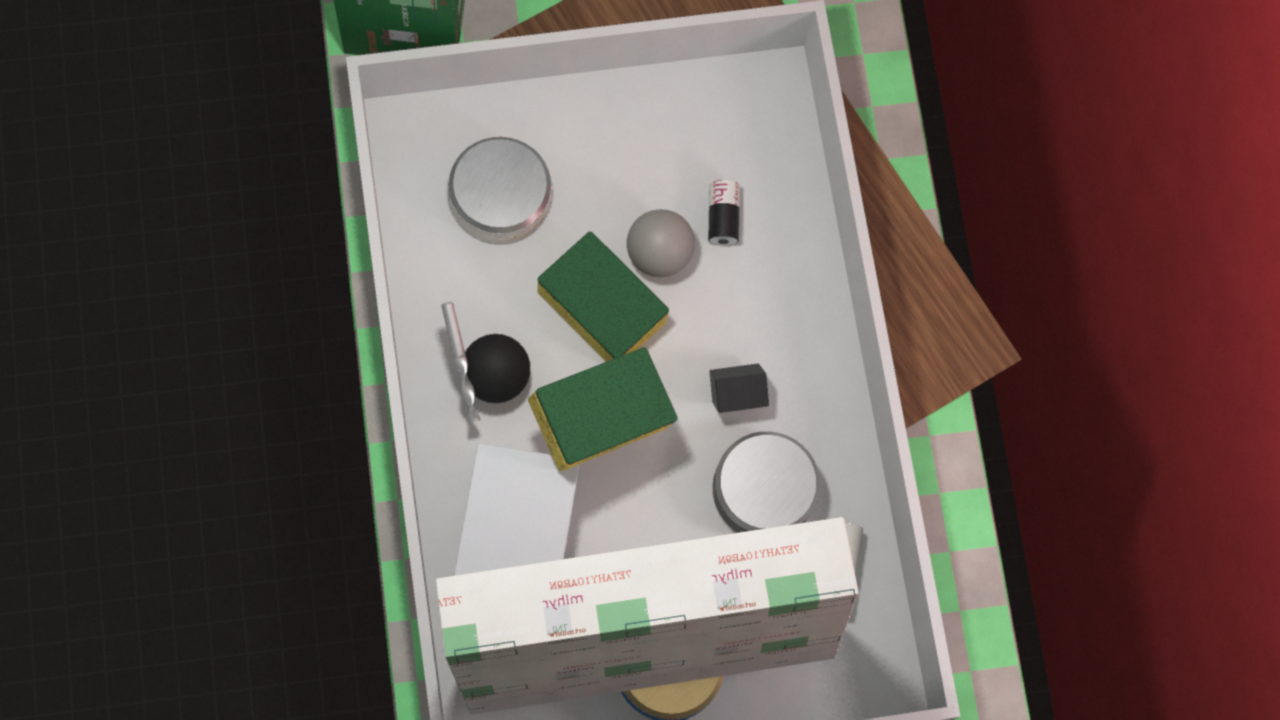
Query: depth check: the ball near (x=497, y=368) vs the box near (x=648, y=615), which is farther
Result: The ball
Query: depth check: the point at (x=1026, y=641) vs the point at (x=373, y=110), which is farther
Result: The point at (x=1026, y=641)
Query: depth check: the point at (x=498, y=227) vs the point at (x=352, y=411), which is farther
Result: The point at (x=352, y=411)
